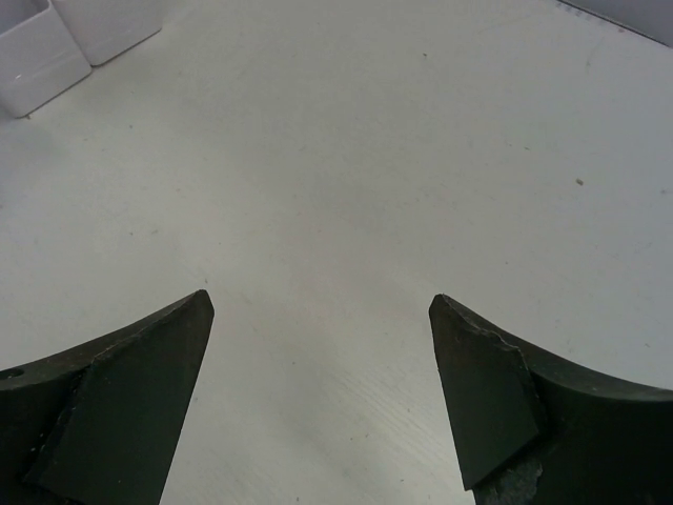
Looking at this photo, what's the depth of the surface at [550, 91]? Close to 417 millimeters.
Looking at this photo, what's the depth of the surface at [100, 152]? Close to 383 millimeters.
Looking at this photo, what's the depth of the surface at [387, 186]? Close to 365 millimeters.
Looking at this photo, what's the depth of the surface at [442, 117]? Close to 401 millimeters.
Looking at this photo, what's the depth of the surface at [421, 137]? Close to 389 millimeters.
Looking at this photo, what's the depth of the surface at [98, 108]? Close to 407 millimeters.
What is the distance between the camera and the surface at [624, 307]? Estimated at 315 millimeters.
